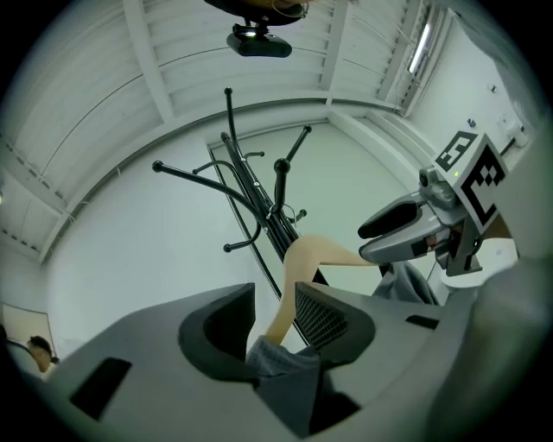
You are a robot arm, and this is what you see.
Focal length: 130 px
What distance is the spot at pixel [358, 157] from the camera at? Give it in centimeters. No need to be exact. approximately 121 centimeters
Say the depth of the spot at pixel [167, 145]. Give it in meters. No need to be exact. approximately 0.96 meters
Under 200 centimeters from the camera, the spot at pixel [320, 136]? yes
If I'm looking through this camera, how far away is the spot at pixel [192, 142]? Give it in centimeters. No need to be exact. approximately 97 centimeters
